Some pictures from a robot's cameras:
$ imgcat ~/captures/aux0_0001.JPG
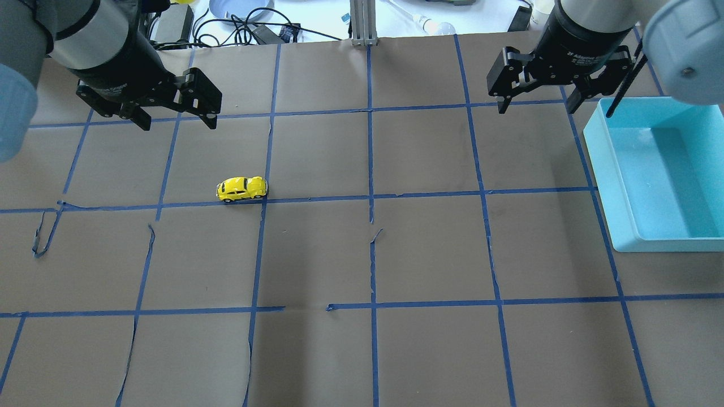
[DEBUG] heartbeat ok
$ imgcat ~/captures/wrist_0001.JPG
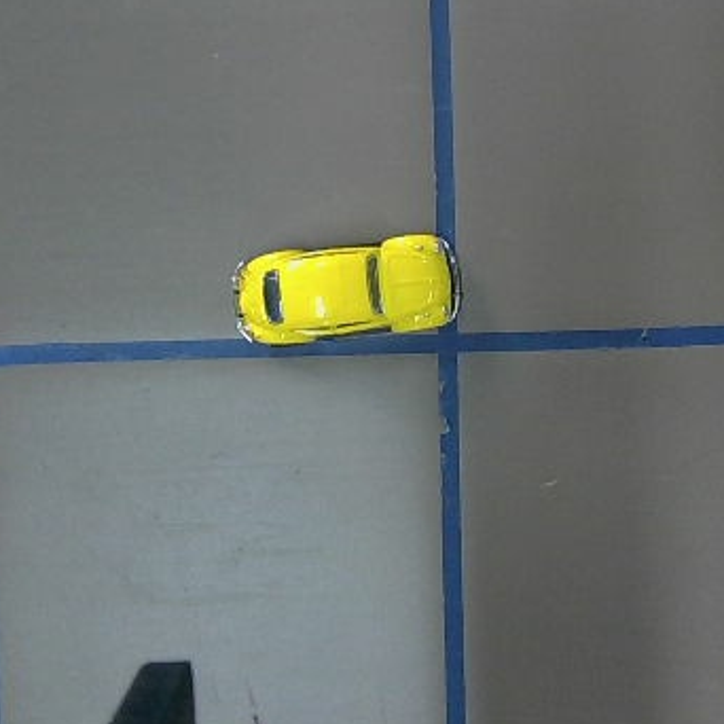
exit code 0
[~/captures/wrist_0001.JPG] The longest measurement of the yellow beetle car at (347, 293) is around 11.2 cm.
